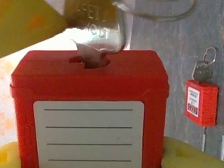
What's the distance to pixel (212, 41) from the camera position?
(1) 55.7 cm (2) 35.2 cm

(2)

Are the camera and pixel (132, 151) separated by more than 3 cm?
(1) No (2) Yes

(2)

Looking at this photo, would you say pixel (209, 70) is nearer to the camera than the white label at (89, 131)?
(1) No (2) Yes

(1)

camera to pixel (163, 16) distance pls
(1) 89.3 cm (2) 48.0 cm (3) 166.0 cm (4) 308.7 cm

(2)

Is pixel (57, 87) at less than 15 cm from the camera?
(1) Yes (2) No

(1)

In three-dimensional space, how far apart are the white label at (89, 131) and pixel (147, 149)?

1.5 cm

